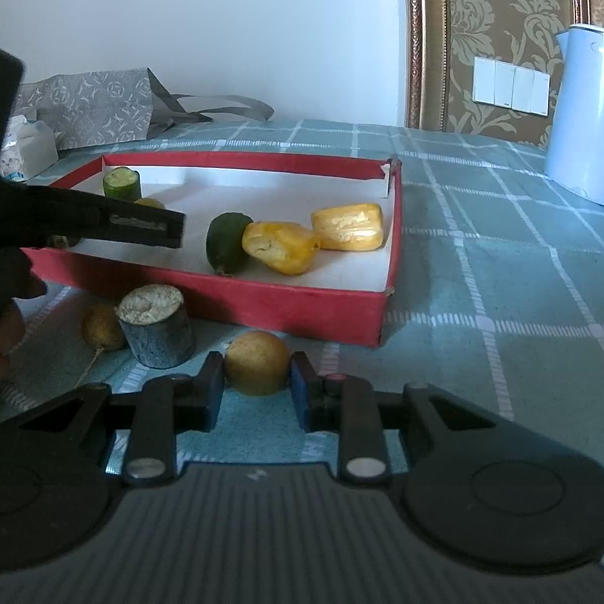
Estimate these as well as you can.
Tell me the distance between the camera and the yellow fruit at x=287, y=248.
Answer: 0.219 metres
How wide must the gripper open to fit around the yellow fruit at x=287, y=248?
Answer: 0.029 metres
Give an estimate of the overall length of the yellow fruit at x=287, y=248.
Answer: 0.044 metres
